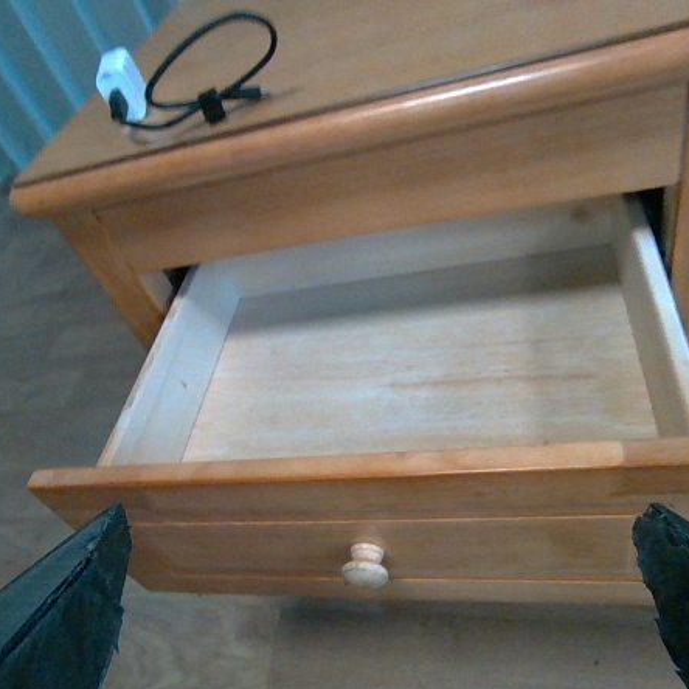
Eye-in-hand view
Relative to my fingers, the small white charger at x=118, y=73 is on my left.
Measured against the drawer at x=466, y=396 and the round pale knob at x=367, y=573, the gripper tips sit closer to the round pale knob.
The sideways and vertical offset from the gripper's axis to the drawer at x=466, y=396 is 0.092 m to the right and 0.156 m down.
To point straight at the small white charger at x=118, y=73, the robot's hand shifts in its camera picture up.
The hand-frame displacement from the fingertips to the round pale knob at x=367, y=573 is 0.015 m to the right, 0.177 m down and 0.151 m forward.
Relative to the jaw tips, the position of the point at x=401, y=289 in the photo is higher.
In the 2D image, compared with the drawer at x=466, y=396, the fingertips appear lower.
